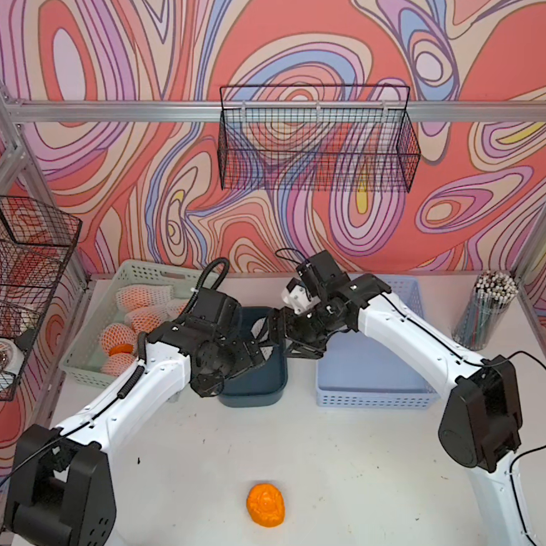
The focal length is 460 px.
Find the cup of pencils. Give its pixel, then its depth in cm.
(491, 293), 94.2 cm
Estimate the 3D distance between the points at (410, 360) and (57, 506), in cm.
45.0
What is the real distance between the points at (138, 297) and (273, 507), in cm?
57.9
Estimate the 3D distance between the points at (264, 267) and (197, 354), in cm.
67.5
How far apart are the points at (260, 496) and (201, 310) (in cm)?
36.0
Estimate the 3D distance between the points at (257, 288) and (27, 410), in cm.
61.1
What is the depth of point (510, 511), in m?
0.611
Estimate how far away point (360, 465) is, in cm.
89.8
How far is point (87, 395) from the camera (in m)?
0.990
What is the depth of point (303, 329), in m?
0.798
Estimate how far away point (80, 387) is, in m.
0.987
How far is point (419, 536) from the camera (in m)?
0.829
